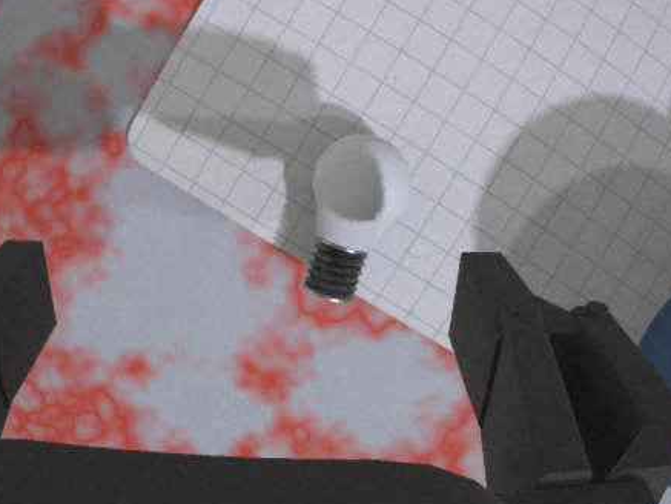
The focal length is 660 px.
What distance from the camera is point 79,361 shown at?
0.749ft

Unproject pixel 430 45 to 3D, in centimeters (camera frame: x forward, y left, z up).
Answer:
(20.5, -3.1, 6.6)

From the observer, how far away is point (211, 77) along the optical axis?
0.678 feet

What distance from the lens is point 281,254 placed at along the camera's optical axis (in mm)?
220

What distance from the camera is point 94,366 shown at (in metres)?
0.23

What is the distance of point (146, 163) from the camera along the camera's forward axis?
0.21 meters

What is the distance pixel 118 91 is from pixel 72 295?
0.245 feet

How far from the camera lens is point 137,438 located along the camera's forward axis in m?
0.23

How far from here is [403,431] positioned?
0.23m

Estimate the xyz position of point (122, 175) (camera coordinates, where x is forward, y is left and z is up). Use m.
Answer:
(0.216, 0.073, 0.026)

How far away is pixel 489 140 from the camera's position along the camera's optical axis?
0.689ft
